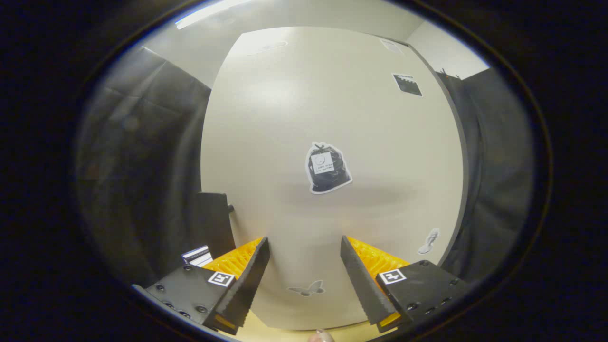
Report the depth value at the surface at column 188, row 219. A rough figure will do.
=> roughly 53 cm
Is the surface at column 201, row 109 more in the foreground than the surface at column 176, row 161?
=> no
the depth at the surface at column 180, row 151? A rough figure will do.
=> roughly 52 cm
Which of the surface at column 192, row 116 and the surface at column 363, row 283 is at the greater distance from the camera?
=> the surface at column 192, row 116
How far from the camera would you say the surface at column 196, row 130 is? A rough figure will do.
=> roughly 62 cm
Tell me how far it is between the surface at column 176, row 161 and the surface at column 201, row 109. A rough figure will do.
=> roughly 37 cm
